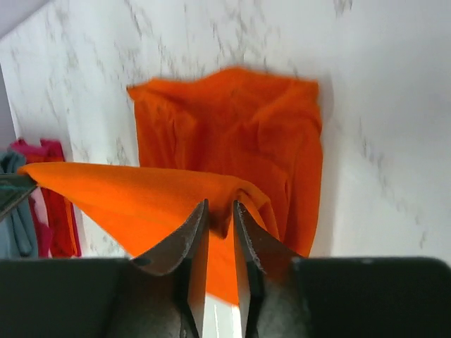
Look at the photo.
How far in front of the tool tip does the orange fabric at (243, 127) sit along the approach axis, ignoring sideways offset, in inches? 4.2 inches
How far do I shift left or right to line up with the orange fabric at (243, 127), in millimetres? Right 20 millimetres
